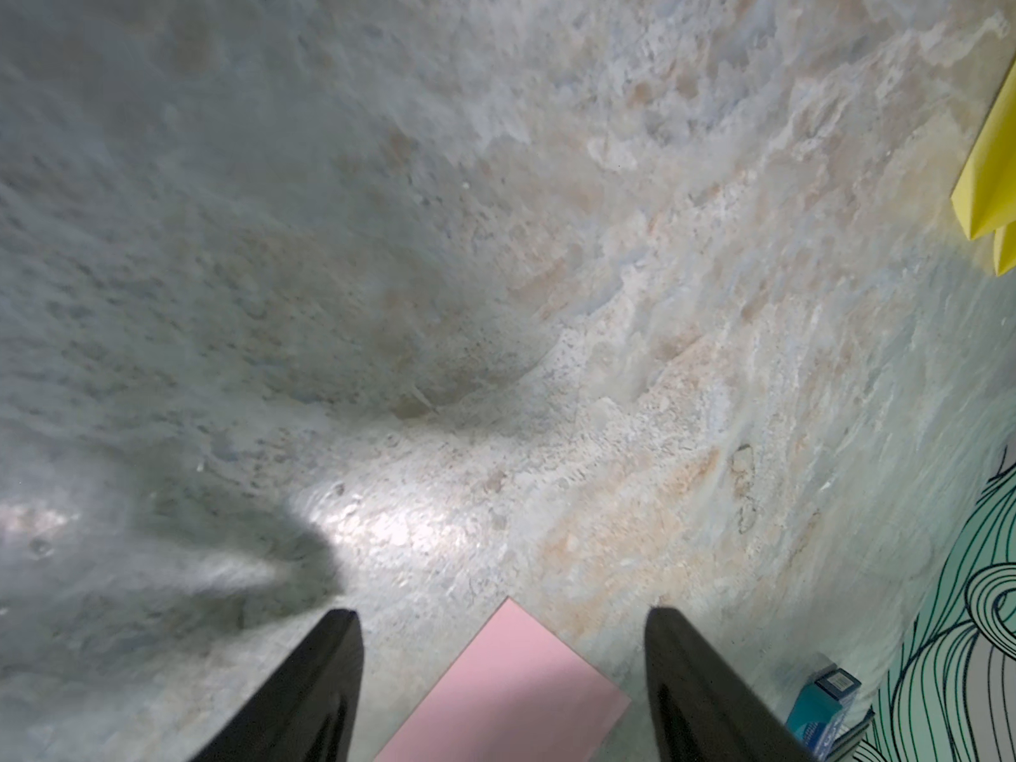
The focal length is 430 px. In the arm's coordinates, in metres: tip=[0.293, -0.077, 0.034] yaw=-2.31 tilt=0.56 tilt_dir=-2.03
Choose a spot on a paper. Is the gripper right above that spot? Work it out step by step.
Paper: pixel (506, 685)
Where the gripper would land: (447, 549)
Offset right in the image ~ 0.022 m
Offset up in the image ~ -0.065 m
Image right, in the arm's axes = (cos(yaw), sin(yaw)) = (cos(-2.31), sin(-2.31)) = (-0.674, -0.739)
Image up, in the arm's axes = (-sin(yaw), cos(yaw)) = (0.739, -0.674)
Move = offset right * image right + offset up * image up = 0.022 * (-0.674, -0.739) + (-0.065) * (0.739, -0.674) = (-0.063, 0.028) m
Goal = tip + move = (0.293, -0.077) + (-0.063, 0.028) = (0.230, -0.049) m
Length of the move = sqrt((-0.063)**2 + 0.028**2) = 0.069 m
Lined up (within 0.02 m)? 0.069 >= 0.02, so no
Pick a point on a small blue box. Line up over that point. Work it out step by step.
Small blue box: pixel (825, 706)
Where the gripper would land: (447, 549)
Offset right in the image ~ 0.338 m
Offset up in the image ~ -0.282 m
Image right, in the arm's axes = (cos(yaw), sin(yaw)) = (cos(-2.31), sin(-2.31)) = (-0.674, -0.739)
Image up, in the arm's axes = (-sin(yaw), cos(yaw)) = (0.739, -0.674)
Move = offset right * image right + offset up * image up = 0.338 * (-0.674, -0.739) + (-0.282) * (0.739, -0.674) = (-0.436, -0.060) m
Goal = tip + move = (0.293, -0.077) + (-0.436, -0.060) = (-0.143, -0.137) m
Length of the move = sqrt((-0.436)**2 + (-0.060)**2) = 0.440 m
Already lined up (within 0.02 m)? 0.440 >= 0.02, so no
